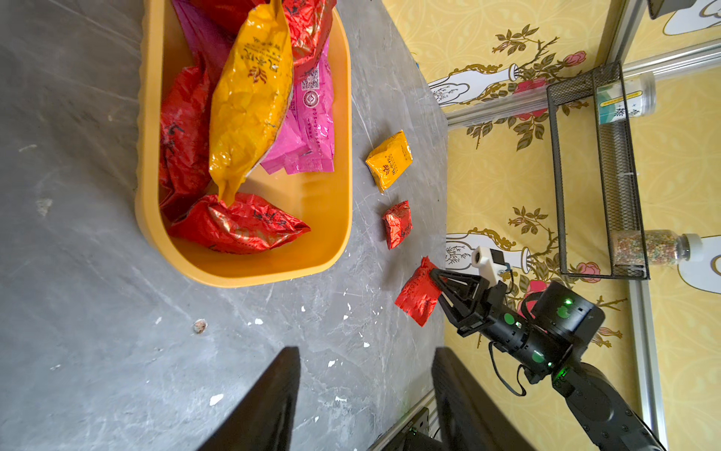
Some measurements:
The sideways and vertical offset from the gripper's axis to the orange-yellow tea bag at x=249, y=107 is 6.5 centimeters to the left and 7.6 centimeters up.
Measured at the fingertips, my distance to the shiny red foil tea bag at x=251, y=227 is 12.9 centimeters.
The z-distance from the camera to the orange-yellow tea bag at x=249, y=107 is 14.5 centimeters.
